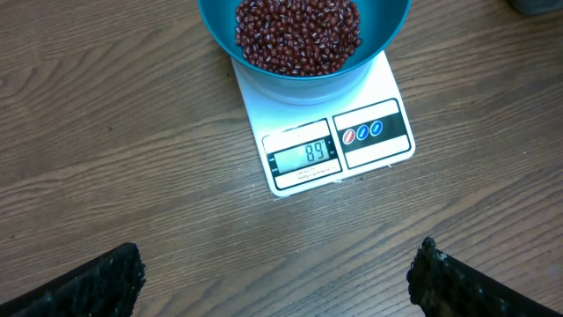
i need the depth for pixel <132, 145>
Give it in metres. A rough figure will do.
Its depth is about 0.30 m.
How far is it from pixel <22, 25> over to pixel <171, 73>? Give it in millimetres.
Somewhere around 185 mm.
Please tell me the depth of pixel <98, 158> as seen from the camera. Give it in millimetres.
It's about 303 mm away.
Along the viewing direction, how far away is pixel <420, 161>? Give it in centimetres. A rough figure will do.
About 30 cm from the camera.
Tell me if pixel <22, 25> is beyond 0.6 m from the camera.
No.
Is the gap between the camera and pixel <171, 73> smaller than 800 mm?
Yes.
